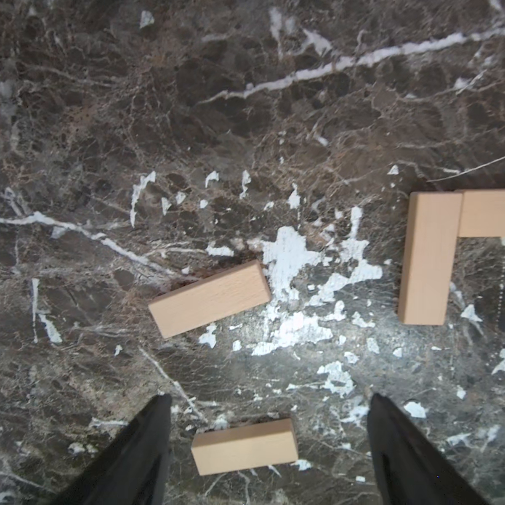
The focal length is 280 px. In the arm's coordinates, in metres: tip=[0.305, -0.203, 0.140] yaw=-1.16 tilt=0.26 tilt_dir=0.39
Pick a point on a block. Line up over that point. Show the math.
Block: at (235, 290)
Spot straight below the gripper: (269, 291)
Offset right in the image ~ -0.025 m
Offset up in the image ~ 0.001 m
Image right, in the arm's axes = (cos(yaw), sin(yaw)) = (cos(-1.16), sin(-1.16)) = (0.399, -0.917)
Image up, in the arm's axes = (-sin(yaw), cos(yaw)) = (0.917, 0.399)
Move = offset right * image right + offset up * image up = -0.025 * (0.399, -0.917) + 0.001 * (0.917, 0.399) = (-0.009, 0.023) m
New position = tip + move = (0.305, -0.203) + (-0.009, 0.023) = (0.296, -0.180) m
Distance to move = sqrt((-0.009)**2 + 0.023**2) = 0.025 m
Already lined up (within 0.02 m)? 0.025 >= 0.02, so no
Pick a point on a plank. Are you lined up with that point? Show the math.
Plank: at (434, 209)
Spot straight below the gripper: (269, 291)
Offset right in the image ~ 0.111 m
Offset up in the image ~ 0.055 m
Image right, in the arm's axes = (cos(yaw), sin(yaw)) = (cos(-1.16), sin(-1.16)) = (0.399, -0.917)
Image up, in the arm's axes = (-sin(yaw), cos(yaw)) = (0.917, 0.399)
Move = offset right * image right + offset up * image up = 0.111 * (0.399, -0.917) + 0.055 * (0.917, 0.399) = (0.095, -0.080) m
New position = tip + move = (0.305, -0.203) + (0.095, -0.080) = (0.400, -0.283) m
Distance to move = sqrt(0.095**2 + (-0.080)**2) = 0.124 m
Lined up (within 0.02 m)? 0.124 >= 0.02, so no
